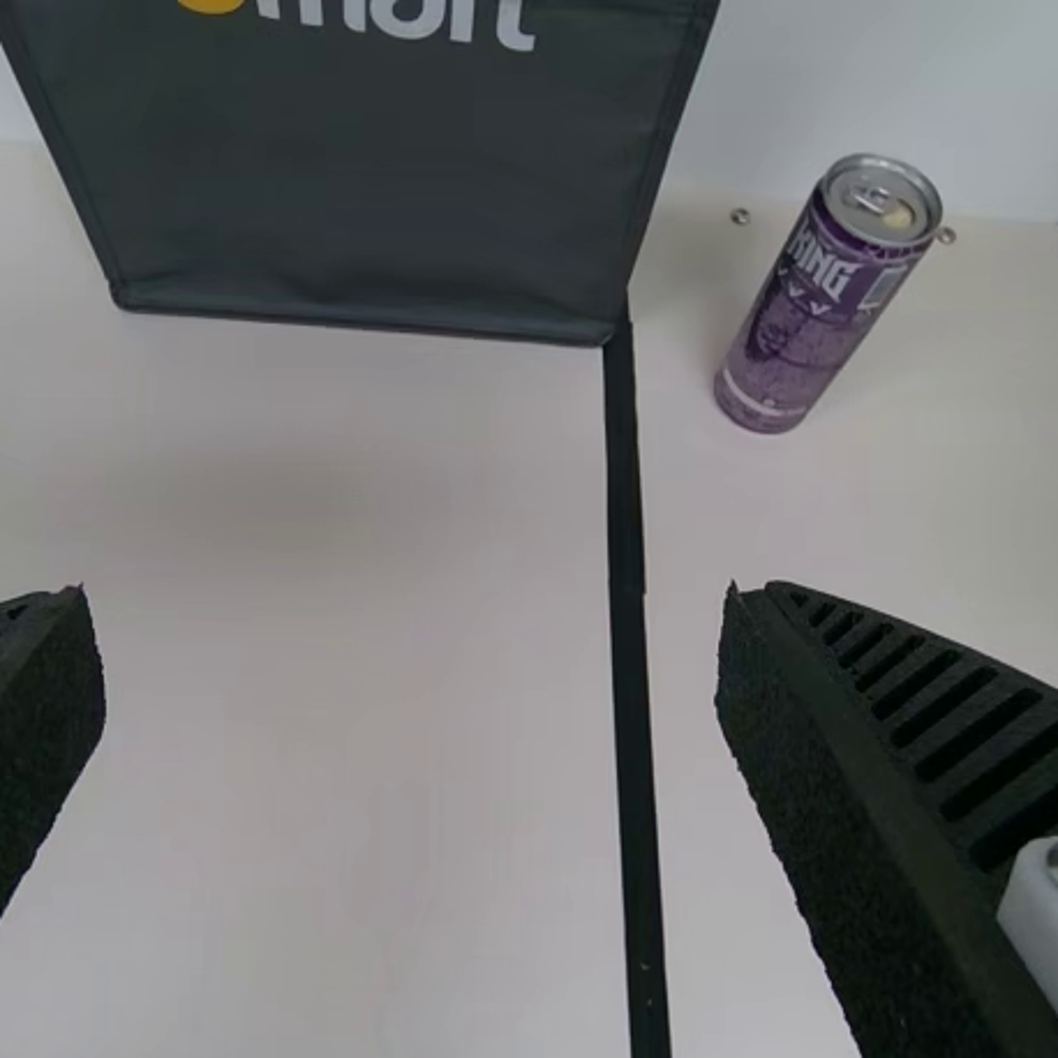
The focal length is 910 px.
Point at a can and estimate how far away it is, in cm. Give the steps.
Location: (823, 315)
Endpoints: (728, 415), (909, 166)
Size in the image = √((909 - 728)² + (415 - 166)²) = 308 px
Physical size ≈ 15.4 cm
Depth = focal length × physical size / size in the image = 910 × 15.4 / 308 = 45.5 cm
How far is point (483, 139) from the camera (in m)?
0.414
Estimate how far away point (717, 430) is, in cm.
52.0
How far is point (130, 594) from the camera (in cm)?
45.4
